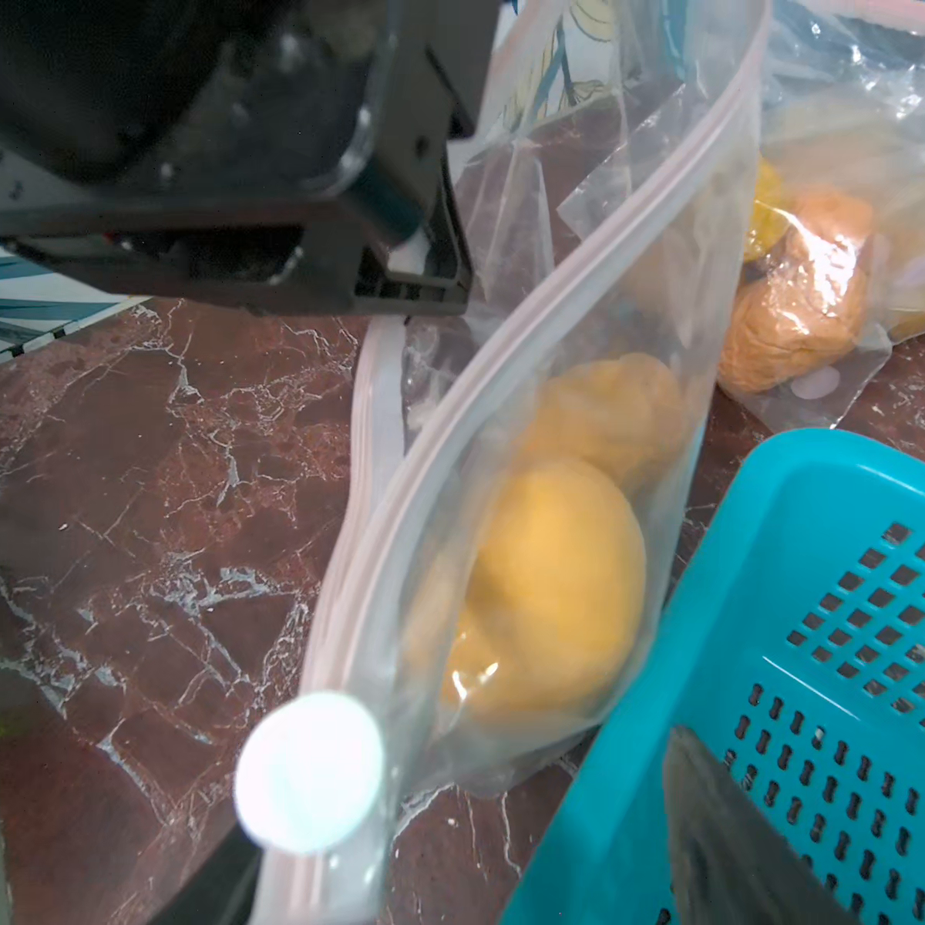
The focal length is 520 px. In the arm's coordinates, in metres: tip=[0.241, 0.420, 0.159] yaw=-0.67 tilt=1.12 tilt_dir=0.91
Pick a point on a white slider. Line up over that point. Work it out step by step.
White slider: at (307, 771)
Where the gripper would land: (504, 826)
Offset right in the picture ≈ -0.022 m
Offset up in the picture ≈ -0.008 m (as if seen from straight overhead; perspective puts the point's pixel above the landing spot)
Picture right, in the arm's axes = (cos(yaw), sin(yaw)) = (cos(-0.67), sin(-0.67)) = (0.784, -0.621)
Picture up, in the arm's axes = (-sin(yaw), cos(yaw)) = (0.621, 0.784)
Move = offset right · picture right + offset up · picture up = -0.022 · (0.784, -0.621) + (-0.008) · (0.621, 0.784) = (-0.022, 0.007) m
Goal = tip + move = (0.241, 0.420) + (-0.022, 0.007) = (0.219, 0.427) m
Length of the move = √((-0.022)² + 0.007²) = 0.023 m
Lined up before moving (within 0.02 m)? 0.023 ≥ 0.02, so no
